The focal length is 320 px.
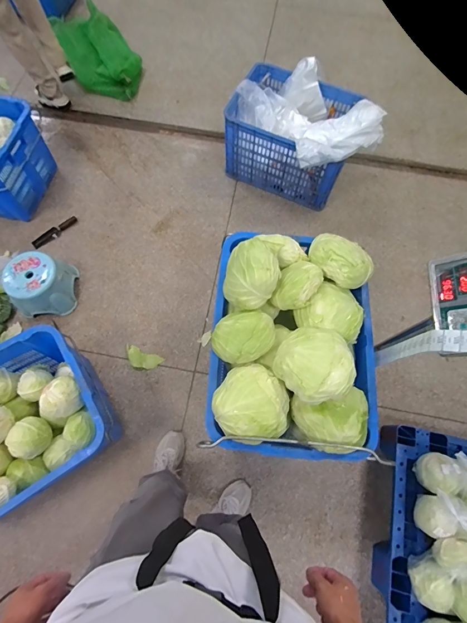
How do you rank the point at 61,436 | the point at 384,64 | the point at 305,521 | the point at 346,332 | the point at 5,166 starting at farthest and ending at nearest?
the point at 384,64 → the point at 5,166 → the point at 305,521 → the point at 61,436 → the point at 346,332

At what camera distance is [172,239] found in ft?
5.329

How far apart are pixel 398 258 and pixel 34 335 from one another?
165.0 cm

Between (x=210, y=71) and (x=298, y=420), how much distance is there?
212.5cm

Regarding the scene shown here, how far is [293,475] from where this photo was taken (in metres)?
1.254

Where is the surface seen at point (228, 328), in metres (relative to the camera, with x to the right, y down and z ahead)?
(-0.014, 0.046, 0.873)

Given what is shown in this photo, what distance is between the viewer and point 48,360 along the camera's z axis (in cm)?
129.0

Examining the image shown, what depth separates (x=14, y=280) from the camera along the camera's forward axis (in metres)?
1.351

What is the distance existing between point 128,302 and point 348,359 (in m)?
1.068

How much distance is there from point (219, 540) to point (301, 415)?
42.1 cm

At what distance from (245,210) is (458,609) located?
1.697m

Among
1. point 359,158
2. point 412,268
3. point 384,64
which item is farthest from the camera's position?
point 384,64

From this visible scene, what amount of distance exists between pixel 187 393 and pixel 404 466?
0.856m

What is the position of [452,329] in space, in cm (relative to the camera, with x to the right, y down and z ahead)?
(48.9, 4.0, 71.8)

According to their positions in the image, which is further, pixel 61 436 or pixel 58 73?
pixel 58 73

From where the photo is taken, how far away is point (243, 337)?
32.90 inches

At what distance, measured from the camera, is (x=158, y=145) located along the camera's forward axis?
1842 mm

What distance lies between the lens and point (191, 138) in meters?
1.894

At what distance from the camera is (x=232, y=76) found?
6.382ft

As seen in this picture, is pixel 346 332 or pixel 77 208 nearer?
pixel 346 332

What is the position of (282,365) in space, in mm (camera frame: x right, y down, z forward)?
(122, 135, 805)

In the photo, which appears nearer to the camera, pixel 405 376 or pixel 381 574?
pixel 381 574

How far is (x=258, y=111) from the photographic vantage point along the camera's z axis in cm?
152.3
